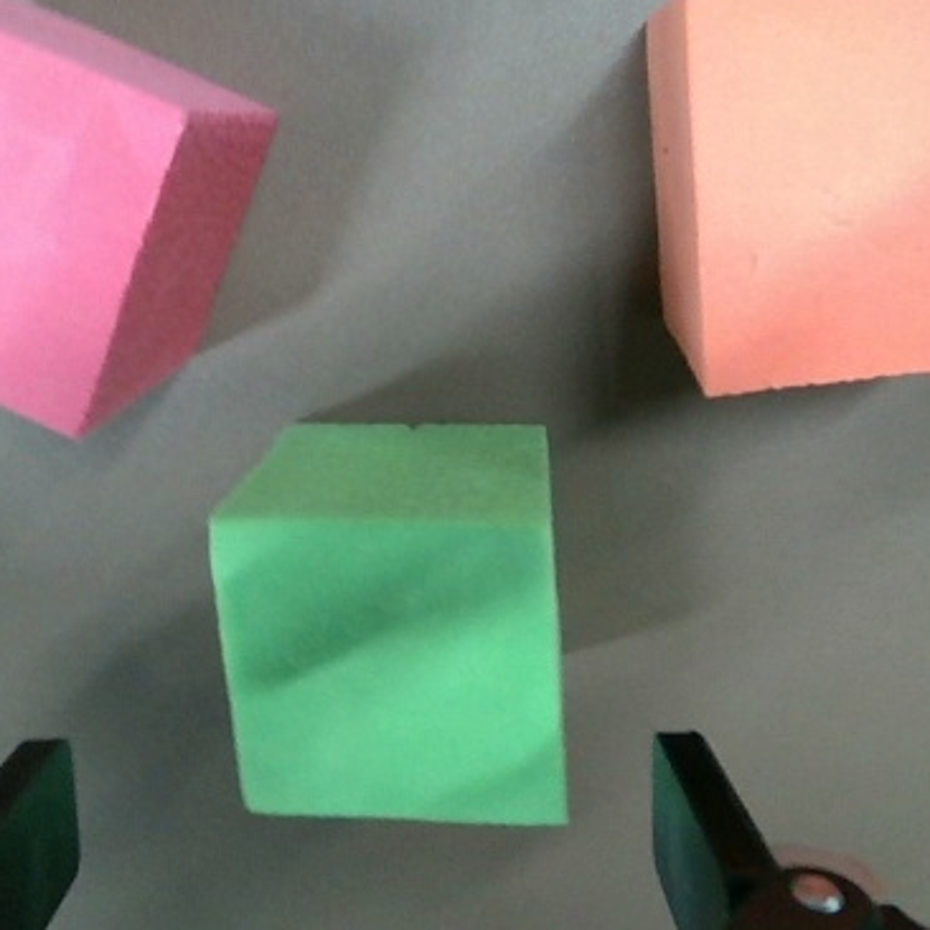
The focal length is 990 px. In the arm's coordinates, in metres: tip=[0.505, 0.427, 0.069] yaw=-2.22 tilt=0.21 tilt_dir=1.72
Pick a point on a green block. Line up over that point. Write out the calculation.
Green block: at (395, 628)
Spot straight below the gripper: (378, 708)
Error right in the picture ≈ 0.004 m
Error up in the picture ≈ 0.015 m
Picture right, in the arm's axes = (cos(yaw), sin(yaw)) = (cos(-2.22), sin(-2.22)) = (-0.605, -0.797)
Picture up, in the arm's axes = (-sin(yaw), cos(yaw)) = (0.797, -0.605)
Move = error right · picture right + error up · picture up = 0.004 · (-0.605, -0.797) + 0.015 · (0.797, -0.605) = (0.010, -0.012) m
Target = tip + move = (0.505, 0.427) + (0.010, -0.012) = (0.515, 0.415) m
Length of the move = √(0.010² + (-0.012)²) = 0.016 m
Lined up before moving (within 0.02 m)? 0.016 < 0.02, so yes
